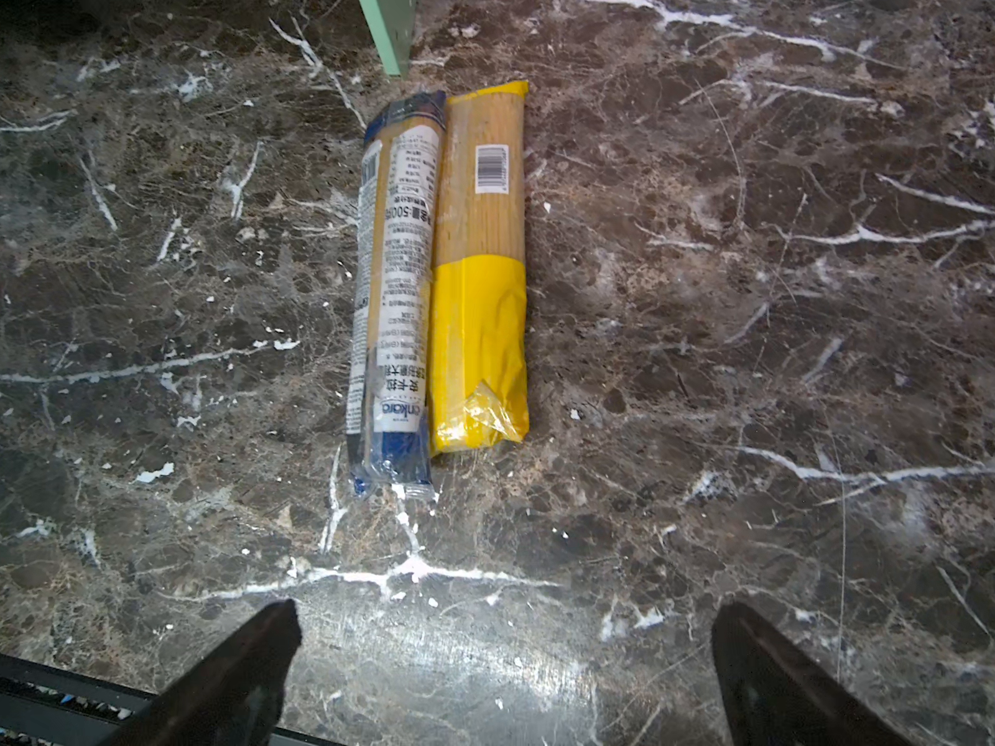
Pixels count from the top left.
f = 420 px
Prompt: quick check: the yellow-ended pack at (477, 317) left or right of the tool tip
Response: Left

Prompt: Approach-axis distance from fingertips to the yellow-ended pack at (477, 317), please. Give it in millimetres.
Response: 214 mm

